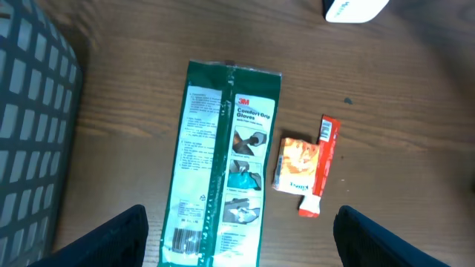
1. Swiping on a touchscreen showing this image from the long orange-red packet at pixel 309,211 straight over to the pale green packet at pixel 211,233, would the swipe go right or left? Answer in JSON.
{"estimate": "left"}
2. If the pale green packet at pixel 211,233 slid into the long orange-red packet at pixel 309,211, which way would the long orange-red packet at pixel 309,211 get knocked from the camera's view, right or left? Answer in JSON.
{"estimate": "right"}
